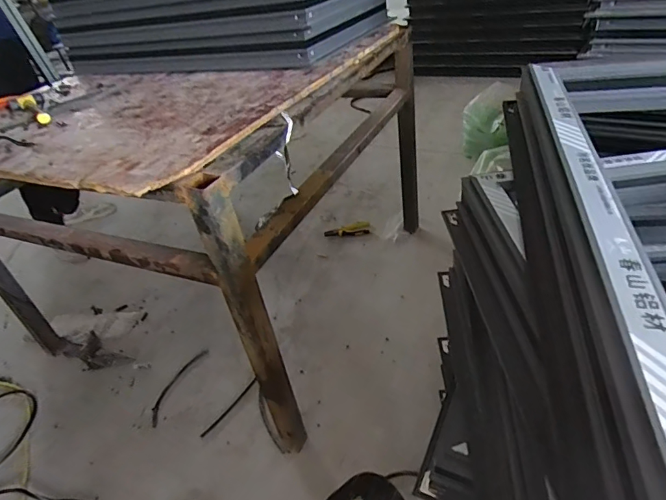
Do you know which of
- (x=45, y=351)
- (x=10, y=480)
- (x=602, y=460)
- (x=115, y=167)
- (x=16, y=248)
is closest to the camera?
(x=602, y=460)

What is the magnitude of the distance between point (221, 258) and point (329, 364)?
662 mm

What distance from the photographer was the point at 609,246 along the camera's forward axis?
0.340 metres

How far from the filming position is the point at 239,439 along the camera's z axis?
1121mm

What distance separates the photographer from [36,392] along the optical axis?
1.301 metres

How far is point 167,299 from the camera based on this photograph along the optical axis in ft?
5.132

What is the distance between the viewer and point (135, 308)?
1522mm

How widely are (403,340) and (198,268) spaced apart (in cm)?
73.3

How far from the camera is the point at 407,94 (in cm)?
135.6

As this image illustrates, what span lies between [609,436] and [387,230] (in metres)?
1.475

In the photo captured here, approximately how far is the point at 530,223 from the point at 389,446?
81.1 cm

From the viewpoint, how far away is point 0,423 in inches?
48.21

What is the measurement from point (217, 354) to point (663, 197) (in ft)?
3.759

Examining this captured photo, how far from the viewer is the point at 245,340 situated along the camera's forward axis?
0.854m

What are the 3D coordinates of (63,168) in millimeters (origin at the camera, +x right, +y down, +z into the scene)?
(-451, -137, 742)

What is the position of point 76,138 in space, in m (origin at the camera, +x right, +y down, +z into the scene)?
(-0.498, -0.216, 0.861)

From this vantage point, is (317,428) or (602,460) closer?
(602,460)

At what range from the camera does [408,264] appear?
1544 millimetres

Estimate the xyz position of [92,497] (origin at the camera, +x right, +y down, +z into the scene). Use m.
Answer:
(-0.565, 0.580, 1.040)

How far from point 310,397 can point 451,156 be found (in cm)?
139.4

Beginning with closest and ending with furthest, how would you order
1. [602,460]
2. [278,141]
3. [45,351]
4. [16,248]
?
[602,460] < [278,141] < [45,351] < [16,248]

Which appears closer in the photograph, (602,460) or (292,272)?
(602,460)
